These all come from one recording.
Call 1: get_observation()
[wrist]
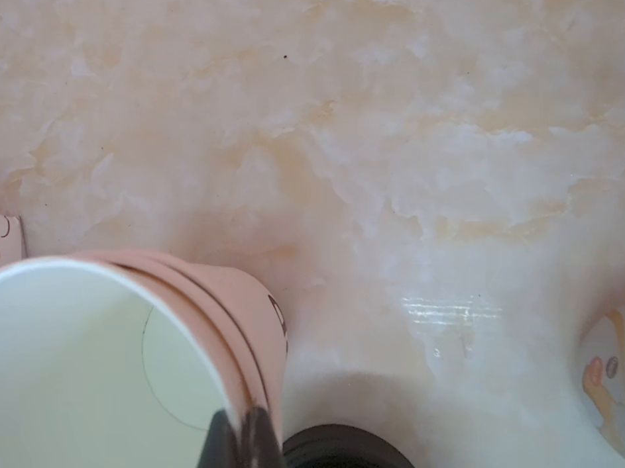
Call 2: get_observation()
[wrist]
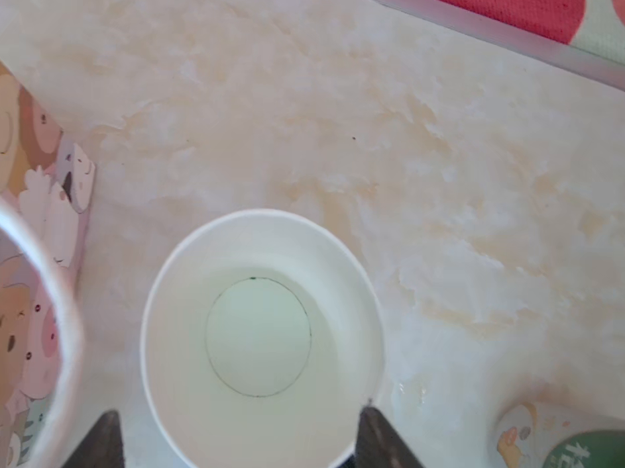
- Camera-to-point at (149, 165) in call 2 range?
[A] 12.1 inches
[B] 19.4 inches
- A
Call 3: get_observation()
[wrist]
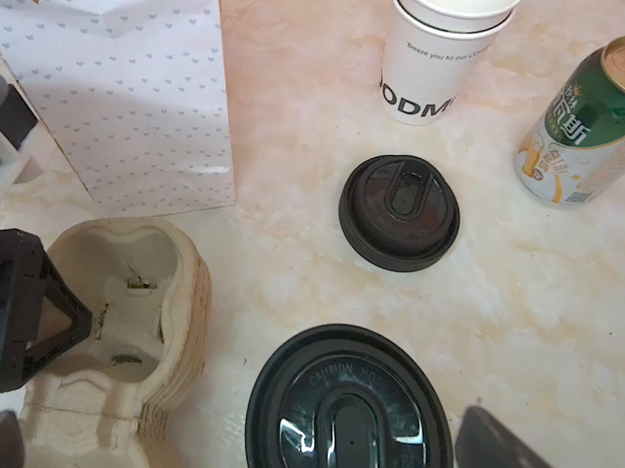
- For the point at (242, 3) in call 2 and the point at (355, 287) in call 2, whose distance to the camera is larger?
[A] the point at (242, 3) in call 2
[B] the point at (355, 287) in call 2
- A
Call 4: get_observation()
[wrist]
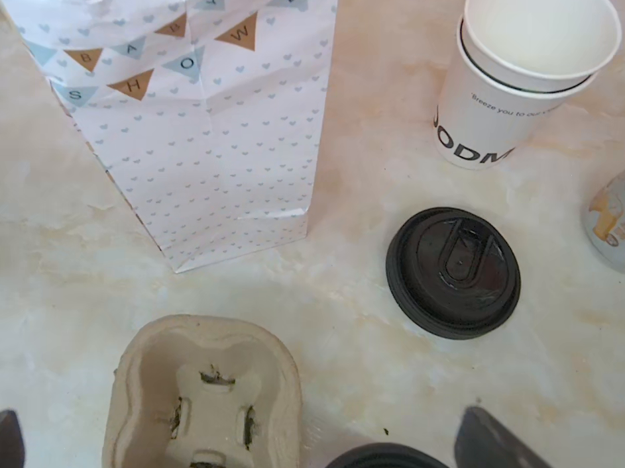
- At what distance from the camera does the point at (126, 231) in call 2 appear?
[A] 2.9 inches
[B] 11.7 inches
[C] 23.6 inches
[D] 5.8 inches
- B
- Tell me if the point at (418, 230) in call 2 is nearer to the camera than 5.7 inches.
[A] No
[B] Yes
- A
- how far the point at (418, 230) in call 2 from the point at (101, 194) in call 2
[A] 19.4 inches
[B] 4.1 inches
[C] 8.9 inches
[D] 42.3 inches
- C
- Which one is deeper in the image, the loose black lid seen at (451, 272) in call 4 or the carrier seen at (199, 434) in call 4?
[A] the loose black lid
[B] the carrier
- A
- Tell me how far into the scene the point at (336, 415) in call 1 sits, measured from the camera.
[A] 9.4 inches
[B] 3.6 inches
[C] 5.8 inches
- A
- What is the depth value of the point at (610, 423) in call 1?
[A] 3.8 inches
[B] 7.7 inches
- B
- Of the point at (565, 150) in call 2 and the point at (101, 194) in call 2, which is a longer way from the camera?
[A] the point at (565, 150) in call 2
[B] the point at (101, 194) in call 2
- A
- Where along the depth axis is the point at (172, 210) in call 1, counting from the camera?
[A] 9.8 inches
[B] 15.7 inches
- A
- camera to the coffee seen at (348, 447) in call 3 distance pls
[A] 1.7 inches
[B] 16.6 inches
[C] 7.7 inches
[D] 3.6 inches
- C
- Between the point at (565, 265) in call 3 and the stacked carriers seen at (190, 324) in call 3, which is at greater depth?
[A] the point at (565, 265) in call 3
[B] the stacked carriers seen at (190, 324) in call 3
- A
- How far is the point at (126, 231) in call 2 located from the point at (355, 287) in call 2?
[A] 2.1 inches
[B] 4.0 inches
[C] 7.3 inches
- C
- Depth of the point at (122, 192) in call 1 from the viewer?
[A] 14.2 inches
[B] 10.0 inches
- B
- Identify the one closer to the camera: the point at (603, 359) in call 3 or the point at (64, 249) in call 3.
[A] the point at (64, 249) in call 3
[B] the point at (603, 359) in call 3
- A
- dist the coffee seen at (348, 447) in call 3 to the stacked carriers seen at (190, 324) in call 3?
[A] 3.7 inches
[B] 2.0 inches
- A
